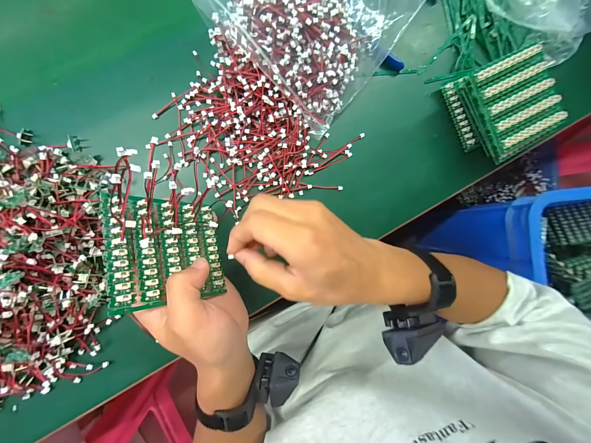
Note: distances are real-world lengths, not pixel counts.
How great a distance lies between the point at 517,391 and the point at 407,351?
0.092 meters

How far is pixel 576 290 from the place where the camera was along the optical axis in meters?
0.426

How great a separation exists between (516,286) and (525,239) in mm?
161

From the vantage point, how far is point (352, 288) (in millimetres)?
187

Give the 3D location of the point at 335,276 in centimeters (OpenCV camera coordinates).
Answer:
(2.7, 3.7, 17.6)

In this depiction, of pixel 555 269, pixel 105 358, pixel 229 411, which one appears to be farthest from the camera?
pixel 555 269

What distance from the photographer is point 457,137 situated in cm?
30.1

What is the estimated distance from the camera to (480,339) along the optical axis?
262 mm

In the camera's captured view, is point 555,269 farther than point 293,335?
Yes

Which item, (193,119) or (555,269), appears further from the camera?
(555,269)

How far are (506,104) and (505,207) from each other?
224mm

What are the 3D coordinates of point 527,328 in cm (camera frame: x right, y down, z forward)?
(21.7, 10.1, 24.3)

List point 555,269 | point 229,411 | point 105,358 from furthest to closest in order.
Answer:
point 555,269 → point 105,358 → point 229,411

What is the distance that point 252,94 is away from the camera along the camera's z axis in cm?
24.9

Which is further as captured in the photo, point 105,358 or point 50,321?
point 105,358

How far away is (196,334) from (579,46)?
50.6cm

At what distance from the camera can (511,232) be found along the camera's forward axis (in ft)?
1.319

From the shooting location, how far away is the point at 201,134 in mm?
266

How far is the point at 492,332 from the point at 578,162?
1.148 meters

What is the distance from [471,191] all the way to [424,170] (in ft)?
1.621

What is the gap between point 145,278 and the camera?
181mm

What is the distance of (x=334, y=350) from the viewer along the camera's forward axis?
352mm

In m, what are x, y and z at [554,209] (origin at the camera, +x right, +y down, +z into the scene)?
(0.517, -0.024, 0.517)
